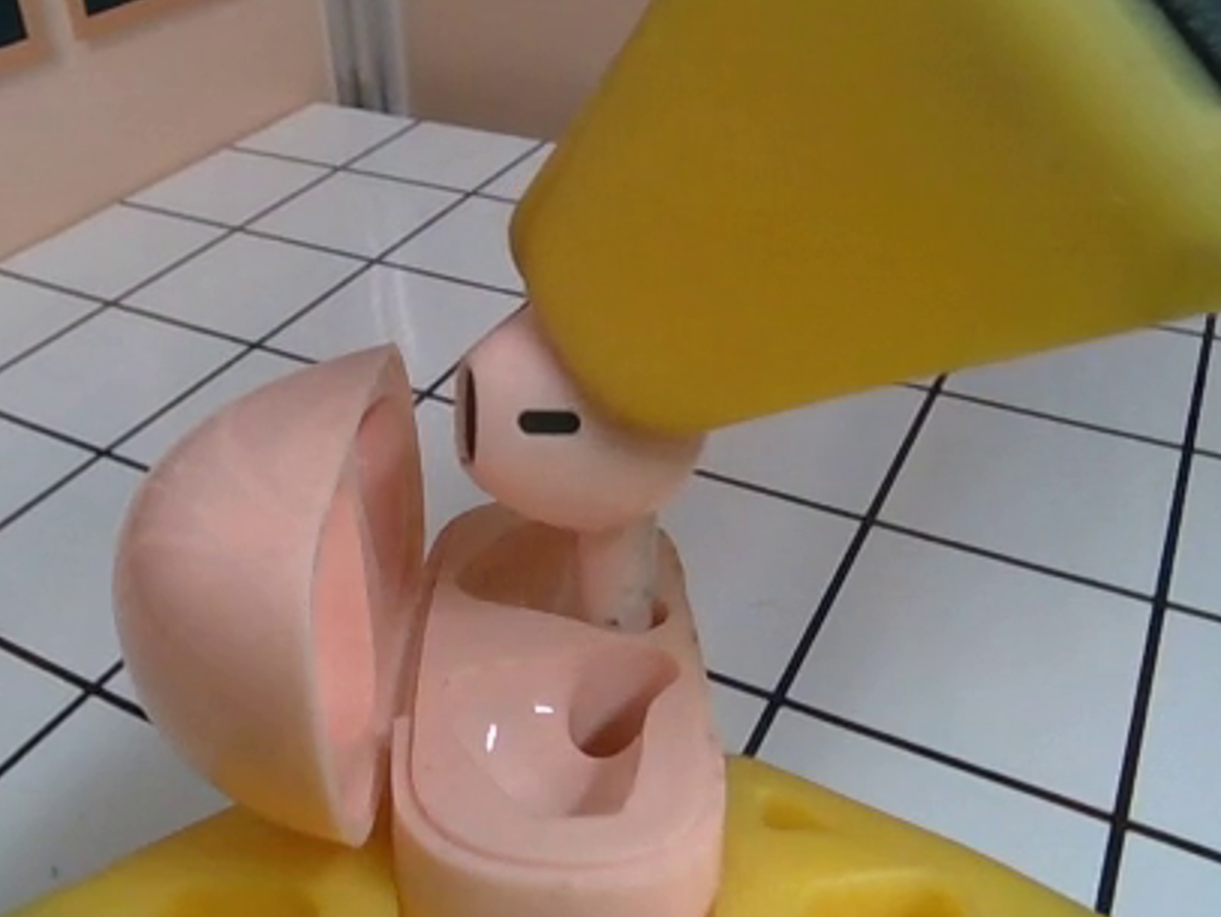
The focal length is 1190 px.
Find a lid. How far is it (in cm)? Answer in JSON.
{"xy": [275, 533], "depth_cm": 7.2}
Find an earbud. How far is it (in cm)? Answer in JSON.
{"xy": [536, 443], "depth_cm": 7.5}
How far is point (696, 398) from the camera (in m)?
0.07
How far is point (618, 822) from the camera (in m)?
0.07
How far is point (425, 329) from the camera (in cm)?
58.5
